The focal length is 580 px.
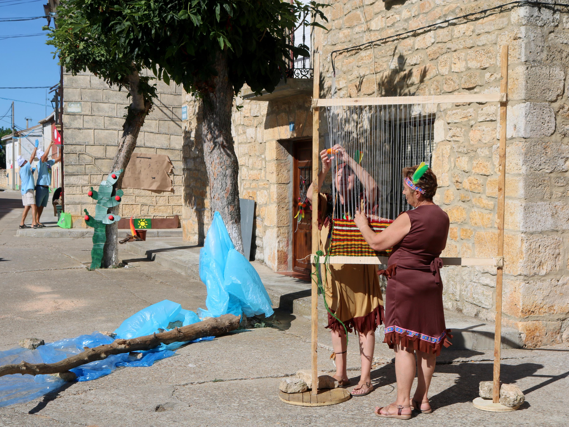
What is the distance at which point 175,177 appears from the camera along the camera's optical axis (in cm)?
1442

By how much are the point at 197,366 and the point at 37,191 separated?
10690mm

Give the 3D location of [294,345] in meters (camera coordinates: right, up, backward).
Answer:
(0.09, -1.16, -5.14)

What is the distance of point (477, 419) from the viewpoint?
341 centimetres

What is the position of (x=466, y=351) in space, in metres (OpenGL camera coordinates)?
(1.56, -1.18, -4.98)

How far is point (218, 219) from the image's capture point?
589 centimetres

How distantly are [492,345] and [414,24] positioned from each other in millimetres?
3387

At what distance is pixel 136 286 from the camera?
25.6 ft

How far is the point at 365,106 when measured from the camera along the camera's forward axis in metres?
6.54

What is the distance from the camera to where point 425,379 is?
3515 millimetres

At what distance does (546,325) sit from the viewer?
5.05 m

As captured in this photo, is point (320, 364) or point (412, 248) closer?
point (412, 248)

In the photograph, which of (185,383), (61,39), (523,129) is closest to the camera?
(185,383)

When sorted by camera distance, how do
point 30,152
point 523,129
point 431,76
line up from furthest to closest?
point 30,152, point 431,76, point 523,129

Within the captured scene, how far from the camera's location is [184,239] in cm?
1226

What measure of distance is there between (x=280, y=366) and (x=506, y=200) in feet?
7.98

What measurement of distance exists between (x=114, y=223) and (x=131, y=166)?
4647mm

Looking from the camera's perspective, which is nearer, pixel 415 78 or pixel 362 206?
pixel 362 206

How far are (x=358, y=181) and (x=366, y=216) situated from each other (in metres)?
0.26

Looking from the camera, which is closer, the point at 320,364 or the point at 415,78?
the point at 320,364

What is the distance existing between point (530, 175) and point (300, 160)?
427cm

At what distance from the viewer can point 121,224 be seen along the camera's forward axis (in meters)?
12.3

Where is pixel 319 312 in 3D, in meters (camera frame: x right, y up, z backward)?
(0.36, -1.01, -6.01)
